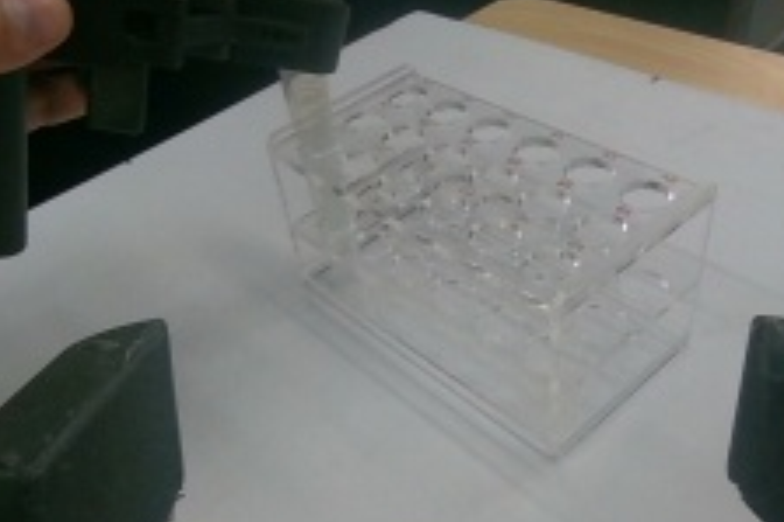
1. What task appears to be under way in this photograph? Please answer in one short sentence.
A tube appears to be being placed into or removed from a clear rack.
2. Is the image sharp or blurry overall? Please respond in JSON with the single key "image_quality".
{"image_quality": "blurry"}
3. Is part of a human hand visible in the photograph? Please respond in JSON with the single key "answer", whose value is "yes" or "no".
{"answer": "yes"}
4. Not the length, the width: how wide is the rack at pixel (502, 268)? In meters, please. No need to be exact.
About 0.10 m.
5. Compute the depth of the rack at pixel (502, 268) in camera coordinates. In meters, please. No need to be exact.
About 0.24 m.
